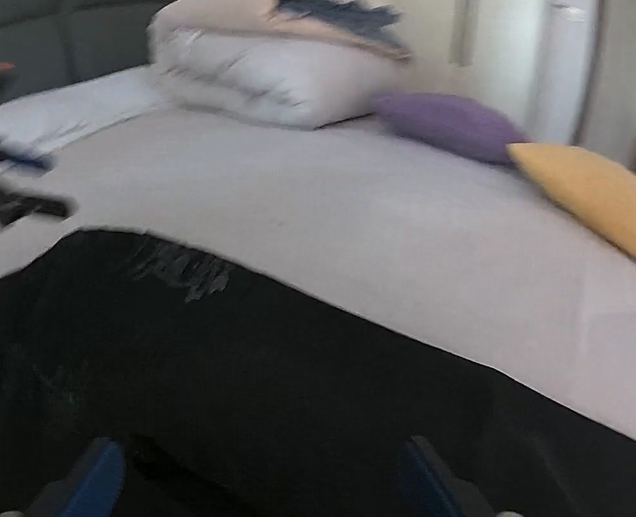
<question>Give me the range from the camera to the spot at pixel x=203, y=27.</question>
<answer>Around 95.9 cm.</answer>
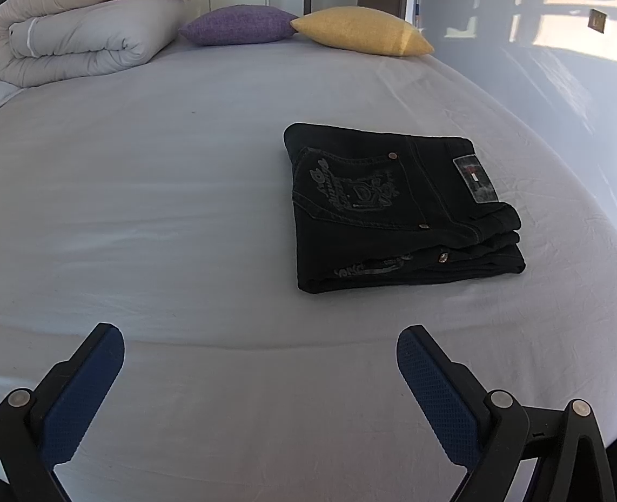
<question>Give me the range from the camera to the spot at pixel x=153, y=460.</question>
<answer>Around 18.4 cm.</answer>
